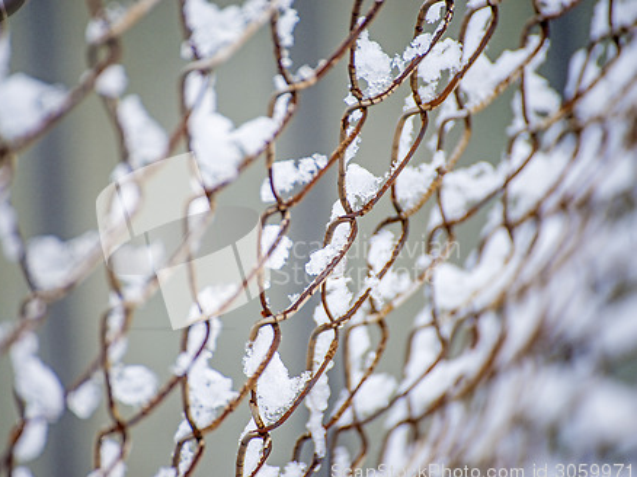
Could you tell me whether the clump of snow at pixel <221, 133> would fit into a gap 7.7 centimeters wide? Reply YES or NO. YES
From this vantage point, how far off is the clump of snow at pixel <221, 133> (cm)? 33.7
